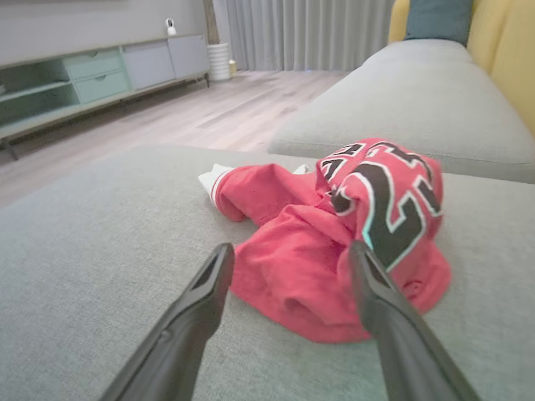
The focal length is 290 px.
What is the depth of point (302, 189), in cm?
23.1
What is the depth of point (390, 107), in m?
0.644
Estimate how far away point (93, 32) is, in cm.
214.5
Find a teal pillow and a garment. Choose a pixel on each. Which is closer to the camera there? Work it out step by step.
Teal pillow: at (439, 16), depth ≈ 204.1 cm
Garment: at (368, 198), depth ≈ 14.7 cm
Comparison: 14.7 < 204.1
Closer: garment
